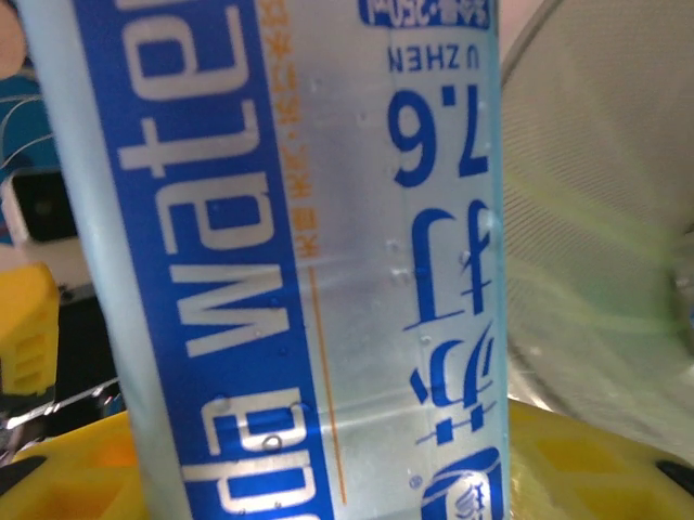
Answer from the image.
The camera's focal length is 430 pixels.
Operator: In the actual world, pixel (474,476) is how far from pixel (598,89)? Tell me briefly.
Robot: Best guess: 25.0 centimeters.
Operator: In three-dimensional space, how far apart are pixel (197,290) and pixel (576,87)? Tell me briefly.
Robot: Somewhere around 25.3 centimeters.
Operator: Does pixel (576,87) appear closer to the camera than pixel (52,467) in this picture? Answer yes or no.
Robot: no
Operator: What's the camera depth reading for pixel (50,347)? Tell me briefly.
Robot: It's 17.9 centimeters away.
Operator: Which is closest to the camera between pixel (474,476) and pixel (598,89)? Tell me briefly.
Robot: Pixel (474,476) is closer.
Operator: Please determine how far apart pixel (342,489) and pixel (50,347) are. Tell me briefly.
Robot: About 17.0 centimeters.
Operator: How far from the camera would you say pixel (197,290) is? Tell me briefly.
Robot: 5.6 centimeters.
